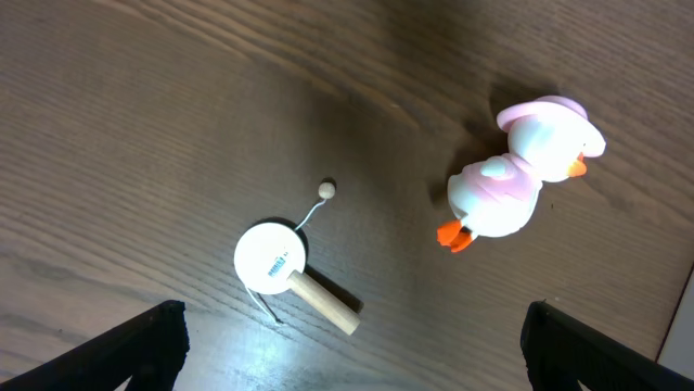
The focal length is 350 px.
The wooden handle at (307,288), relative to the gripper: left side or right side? left
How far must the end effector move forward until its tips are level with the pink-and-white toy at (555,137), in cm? ~14.0cm
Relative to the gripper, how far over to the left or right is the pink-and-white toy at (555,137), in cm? 12.8cm to the right
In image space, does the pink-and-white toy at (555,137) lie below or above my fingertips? above
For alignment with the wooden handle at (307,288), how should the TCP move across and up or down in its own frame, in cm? 2.9cm to the left and 9.4cm down
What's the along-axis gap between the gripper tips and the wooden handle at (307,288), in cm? ~12.3cm
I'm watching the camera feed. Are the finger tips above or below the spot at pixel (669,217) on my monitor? below
